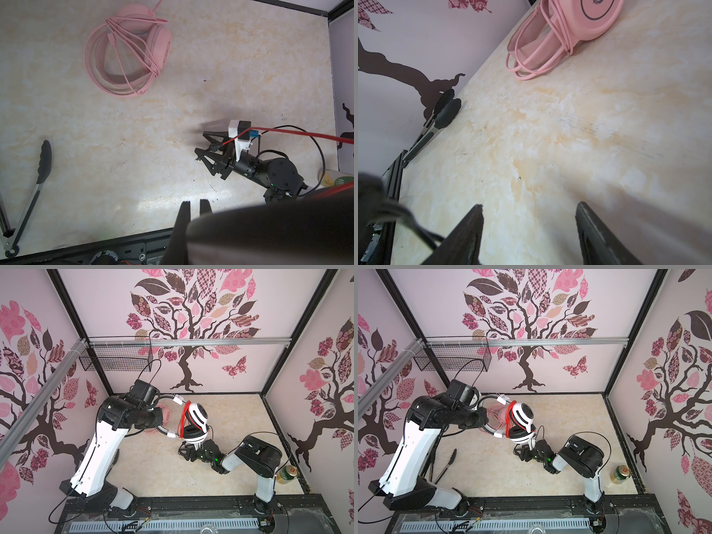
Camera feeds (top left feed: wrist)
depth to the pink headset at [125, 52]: 16.9 inches
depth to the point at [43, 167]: 14.7 inches
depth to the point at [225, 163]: 13.4 inches
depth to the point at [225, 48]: 18.8 inches
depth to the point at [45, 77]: 15.9 inches
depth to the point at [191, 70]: 18.1 inches
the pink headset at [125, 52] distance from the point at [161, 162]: 12.2 inches
